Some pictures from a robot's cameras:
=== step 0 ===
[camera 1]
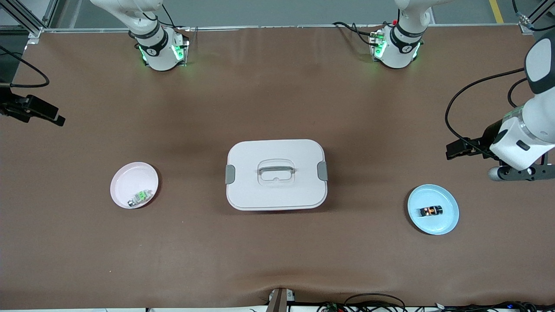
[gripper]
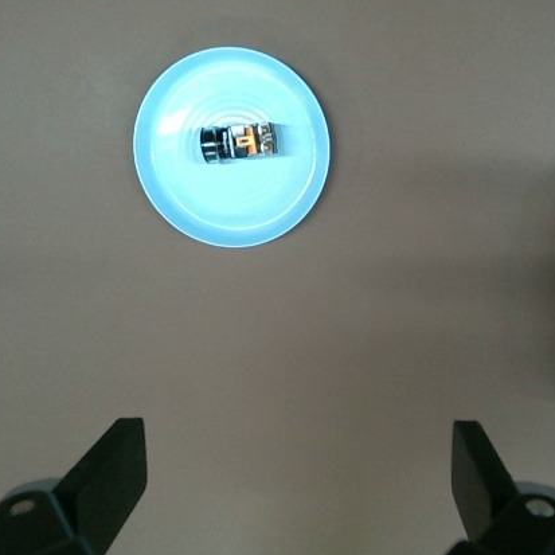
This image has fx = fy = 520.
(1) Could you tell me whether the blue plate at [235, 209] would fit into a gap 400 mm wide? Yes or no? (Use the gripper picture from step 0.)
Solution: Yes
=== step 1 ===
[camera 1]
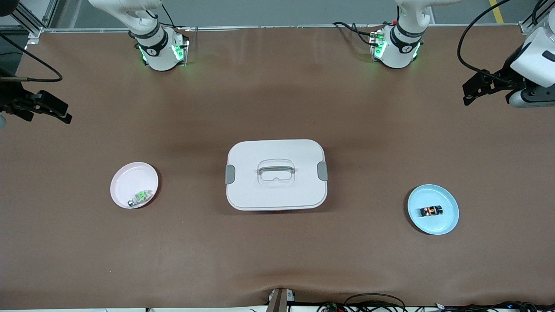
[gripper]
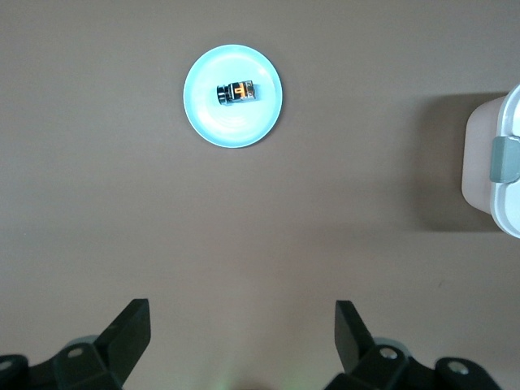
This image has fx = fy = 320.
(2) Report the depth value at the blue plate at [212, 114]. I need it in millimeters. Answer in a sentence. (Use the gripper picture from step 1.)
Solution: It's roughly 603 mm from the lens.
